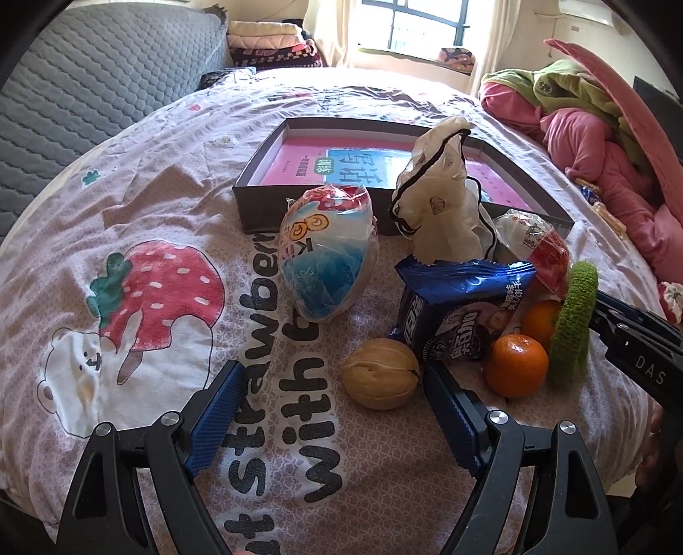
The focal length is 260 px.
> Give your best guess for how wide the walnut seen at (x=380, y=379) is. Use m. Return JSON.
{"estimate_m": 0.033}
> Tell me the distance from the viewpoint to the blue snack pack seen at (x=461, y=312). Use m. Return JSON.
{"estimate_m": 0.096}
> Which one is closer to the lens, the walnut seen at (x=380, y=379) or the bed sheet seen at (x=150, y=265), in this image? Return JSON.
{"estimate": "walnut"}
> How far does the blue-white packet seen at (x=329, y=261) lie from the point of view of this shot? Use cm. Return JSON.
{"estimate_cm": 10.7}
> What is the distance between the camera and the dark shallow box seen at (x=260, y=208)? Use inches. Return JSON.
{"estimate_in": 6.7}
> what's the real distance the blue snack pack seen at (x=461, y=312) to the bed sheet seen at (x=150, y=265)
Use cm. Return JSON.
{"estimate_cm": 18.0}
